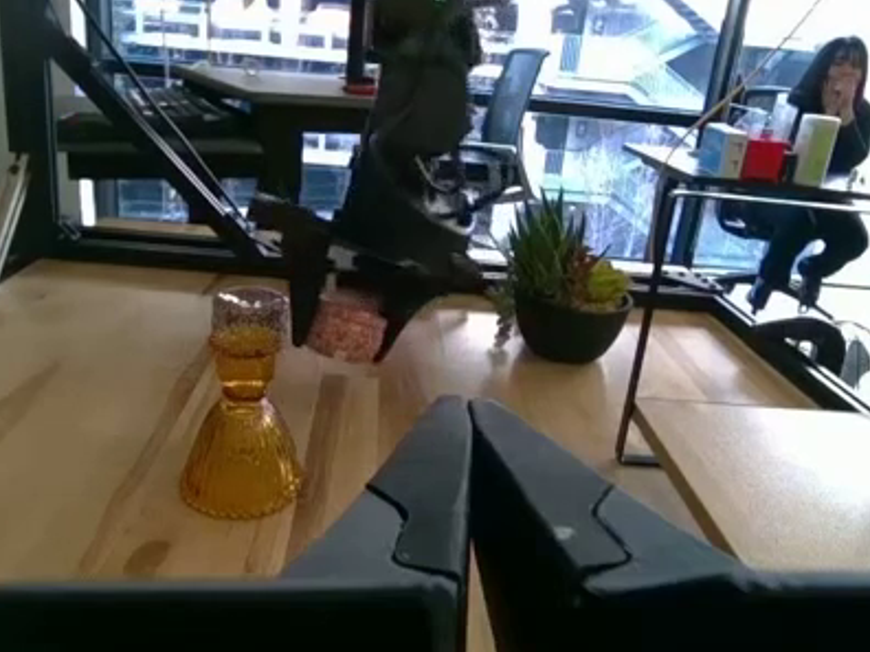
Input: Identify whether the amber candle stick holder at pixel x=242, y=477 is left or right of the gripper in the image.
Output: left
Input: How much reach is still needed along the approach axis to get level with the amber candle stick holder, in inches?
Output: around 9.1 inches
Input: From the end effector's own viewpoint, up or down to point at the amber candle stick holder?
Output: down
